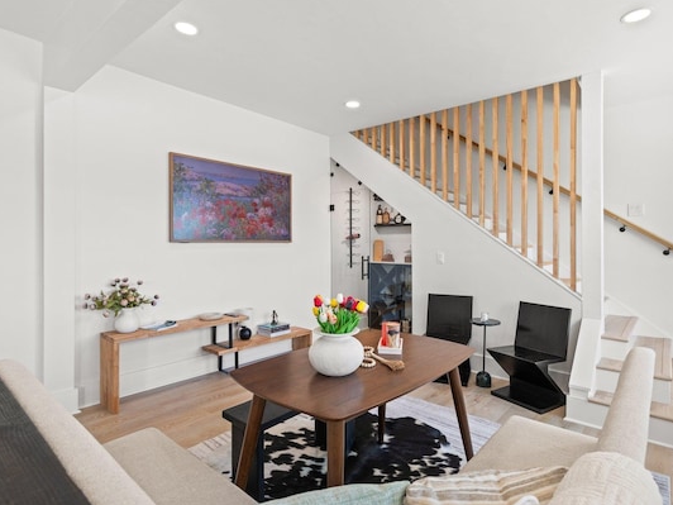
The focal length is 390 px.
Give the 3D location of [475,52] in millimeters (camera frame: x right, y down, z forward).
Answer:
(1004, -1444, 2787)

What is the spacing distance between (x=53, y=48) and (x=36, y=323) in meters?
1.81

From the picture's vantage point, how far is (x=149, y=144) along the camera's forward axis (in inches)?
134

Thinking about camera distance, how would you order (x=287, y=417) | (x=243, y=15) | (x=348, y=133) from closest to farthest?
(x=287, y=417), (x=243, y=15), (x=348, y=133)

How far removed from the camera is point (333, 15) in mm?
2383

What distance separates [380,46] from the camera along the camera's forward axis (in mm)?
2738

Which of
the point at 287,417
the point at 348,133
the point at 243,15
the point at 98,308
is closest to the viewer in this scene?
the point at 287,417

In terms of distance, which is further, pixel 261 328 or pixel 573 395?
pixel 261 328

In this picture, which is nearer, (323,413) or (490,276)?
(323,413)

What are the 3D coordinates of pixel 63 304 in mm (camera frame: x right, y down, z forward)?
(-1911, 364, 2885)

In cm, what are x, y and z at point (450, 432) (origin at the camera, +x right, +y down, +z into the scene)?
(75, 117, 254)

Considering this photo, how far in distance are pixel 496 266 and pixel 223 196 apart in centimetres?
271

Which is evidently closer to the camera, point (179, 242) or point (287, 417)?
point (287, 417)

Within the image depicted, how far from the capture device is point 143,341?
337cm

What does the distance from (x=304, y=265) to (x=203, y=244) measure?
1.31m

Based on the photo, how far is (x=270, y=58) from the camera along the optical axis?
297cm

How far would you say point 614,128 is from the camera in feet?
12.9

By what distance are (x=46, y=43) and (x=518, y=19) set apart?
311 centimetres

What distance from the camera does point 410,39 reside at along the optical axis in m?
2.64

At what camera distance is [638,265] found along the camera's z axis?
12.5 feet

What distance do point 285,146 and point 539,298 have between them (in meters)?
3.07

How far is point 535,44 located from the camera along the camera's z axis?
265 cm

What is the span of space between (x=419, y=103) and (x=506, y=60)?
1063 mm
